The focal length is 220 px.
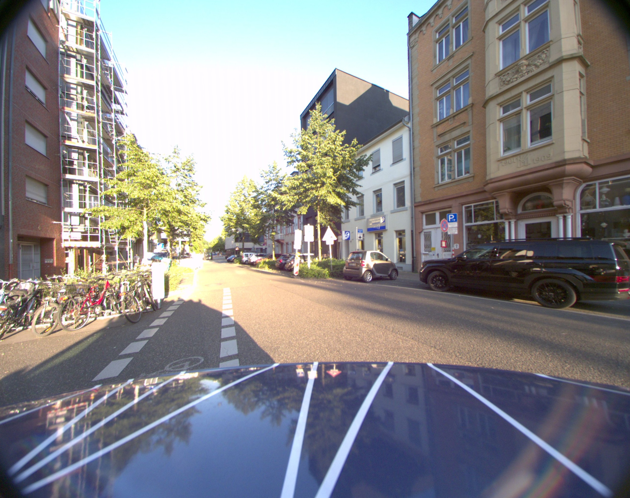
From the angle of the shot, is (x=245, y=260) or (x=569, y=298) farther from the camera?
(x=245, y=260)

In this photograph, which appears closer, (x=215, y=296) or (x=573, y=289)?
(x=573, y=289)

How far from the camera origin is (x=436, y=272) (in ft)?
25.4

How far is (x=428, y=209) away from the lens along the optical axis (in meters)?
13.7

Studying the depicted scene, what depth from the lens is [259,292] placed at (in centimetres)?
904

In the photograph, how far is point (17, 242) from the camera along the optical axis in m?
10.4

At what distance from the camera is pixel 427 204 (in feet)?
44.6

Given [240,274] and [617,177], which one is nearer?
[617,177]

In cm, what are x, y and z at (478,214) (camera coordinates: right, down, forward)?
(924, -211, 1259)

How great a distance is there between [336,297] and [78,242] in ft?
63.3

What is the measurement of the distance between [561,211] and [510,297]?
5130mm

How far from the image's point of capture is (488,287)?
6.50m

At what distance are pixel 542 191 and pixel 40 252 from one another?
2553cm

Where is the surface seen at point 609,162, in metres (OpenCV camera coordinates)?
(10.02, -3.03, 7.55)

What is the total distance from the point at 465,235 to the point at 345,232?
9.67 metres

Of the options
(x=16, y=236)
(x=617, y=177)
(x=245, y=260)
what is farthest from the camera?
(x=245, y=260)

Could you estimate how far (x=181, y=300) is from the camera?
26.5ft

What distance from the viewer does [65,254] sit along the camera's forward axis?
46.1 feet

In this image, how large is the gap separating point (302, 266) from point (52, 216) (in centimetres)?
1501

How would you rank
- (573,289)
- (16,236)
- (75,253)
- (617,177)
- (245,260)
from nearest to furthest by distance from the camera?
1. (573,289)
2. (617,177)
3. (16,236)
4. (75,253)
5. (245,260)

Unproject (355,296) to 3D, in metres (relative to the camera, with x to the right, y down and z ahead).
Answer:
(1.37, 1.58, 7.80)

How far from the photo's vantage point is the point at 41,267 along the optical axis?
12.9 metres

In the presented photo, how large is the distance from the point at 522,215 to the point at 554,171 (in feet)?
7.38
